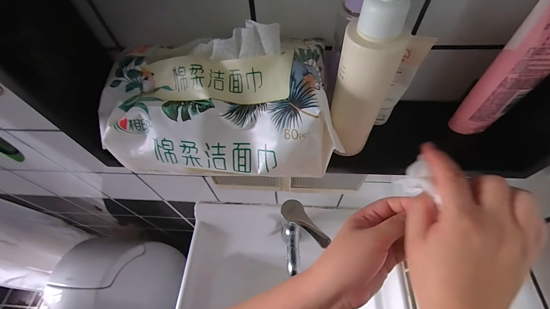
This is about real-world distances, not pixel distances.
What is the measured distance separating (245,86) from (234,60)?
2.2cm

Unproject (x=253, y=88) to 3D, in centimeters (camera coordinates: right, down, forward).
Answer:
(-1.8, -5.6, 21.0)

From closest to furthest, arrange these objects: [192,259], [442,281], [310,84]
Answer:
[310,84] → [442,281] → [192,259]

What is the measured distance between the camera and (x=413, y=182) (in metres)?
0.246

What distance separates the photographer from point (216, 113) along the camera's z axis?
20.5 centimetres

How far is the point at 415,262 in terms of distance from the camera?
0.228 m

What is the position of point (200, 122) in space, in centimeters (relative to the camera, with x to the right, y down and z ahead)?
(-6.2, -2.7, 20.5)

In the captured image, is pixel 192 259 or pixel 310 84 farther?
pixel 192 259

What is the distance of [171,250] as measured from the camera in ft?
2.977

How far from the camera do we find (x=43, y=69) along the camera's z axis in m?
0.202

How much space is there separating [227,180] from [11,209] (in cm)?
78.6

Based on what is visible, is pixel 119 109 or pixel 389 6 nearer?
pixel 389 6

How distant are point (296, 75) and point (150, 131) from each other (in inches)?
5.22

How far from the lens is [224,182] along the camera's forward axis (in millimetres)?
434

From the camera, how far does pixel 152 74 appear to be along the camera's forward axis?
22.2 cm

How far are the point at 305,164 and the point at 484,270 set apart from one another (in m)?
0.161

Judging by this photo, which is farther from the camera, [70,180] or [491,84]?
[70,180]

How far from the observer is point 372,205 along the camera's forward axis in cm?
30.0

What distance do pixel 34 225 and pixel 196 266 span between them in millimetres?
653

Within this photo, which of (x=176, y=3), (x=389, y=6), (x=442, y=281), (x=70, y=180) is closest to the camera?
(x=389, y=6)

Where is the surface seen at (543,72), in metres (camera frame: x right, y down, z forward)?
(0.218, -0.066, 0.203)

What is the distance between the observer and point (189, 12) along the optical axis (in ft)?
1.428

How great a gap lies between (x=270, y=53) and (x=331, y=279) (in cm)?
22.0
